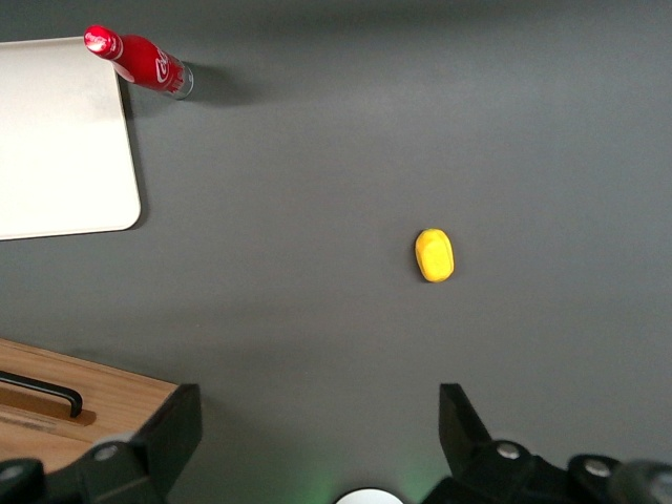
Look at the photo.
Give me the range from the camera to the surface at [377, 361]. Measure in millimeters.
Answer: 649
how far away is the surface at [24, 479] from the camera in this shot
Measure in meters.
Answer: 0.092
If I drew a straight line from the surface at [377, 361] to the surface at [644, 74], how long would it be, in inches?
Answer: 22.8
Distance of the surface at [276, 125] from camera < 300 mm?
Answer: Nope.
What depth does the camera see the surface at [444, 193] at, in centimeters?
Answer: 60.1
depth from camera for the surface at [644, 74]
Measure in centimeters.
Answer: 57.7
